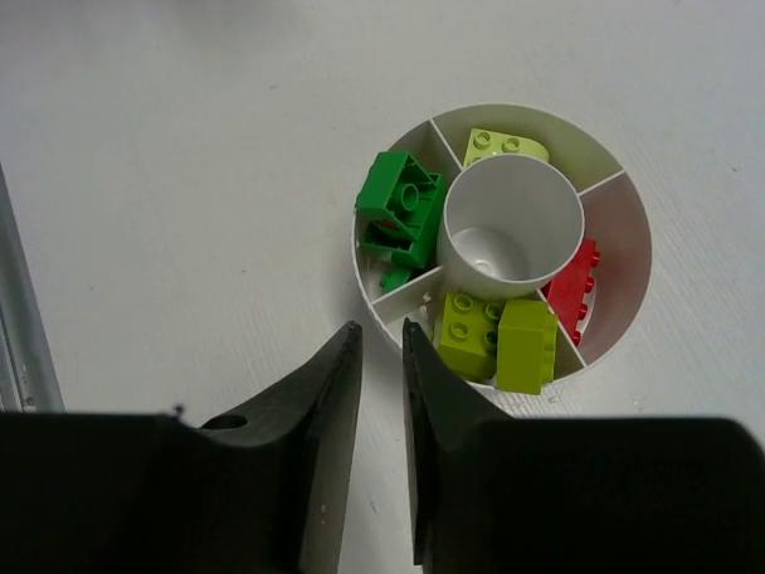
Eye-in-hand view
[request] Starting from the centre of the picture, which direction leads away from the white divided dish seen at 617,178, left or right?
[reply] left
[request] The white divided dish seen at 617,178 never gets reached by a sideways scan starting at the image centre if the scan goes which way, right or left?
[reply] left
